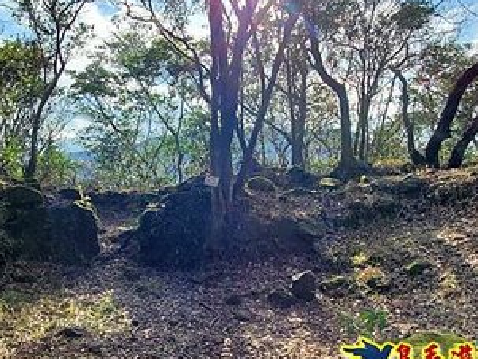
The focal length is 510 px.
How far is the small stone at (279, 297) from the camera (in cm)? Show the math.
Edge pixels: (267, 296), (296, 301)
Physical size ≈ 33.1 cm
Apparent size = √((296 − 267)² + (301 − 296)²) = 29 px
Distance from the camera = focal length × physical size ÷ apparent size = 510 × 33.1 ÷ 29 = 582.1 cm
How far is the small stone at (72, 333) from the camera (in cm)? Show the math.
Edge pixels: (57, 332), (84, 332)
Physical size ≈ 24.3 cm
Apparent size = 84 − 57 = 27 px
Distance from the camera = focal length × physical size ÷ apparent size = 510 × 24.3 ÷ 27 = 459.0 cm
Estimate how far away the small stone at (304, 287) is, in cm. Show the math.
Edge pixels: (307, 270), (307, 301)
Physical size ≈ 34.5 cm
Apparent size = 301 − 270 = 31 px
Distance from the camera = focal length × physical size ÷ apparent size = 510 × 34.5 ÷ 31 = 567.6 cm
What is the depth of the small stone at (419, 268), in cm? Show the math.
Edge pixels: (407, 275), (428, 261)
Physical size ≈ 28.4 cm
Apparent size = √((428 − 407)² + (275 − 261)²) = 25 px
Distance from the camera = focal length × physical size ÷ apparent size = 510 × 28.4 ÷ 25 = 579.4 cm
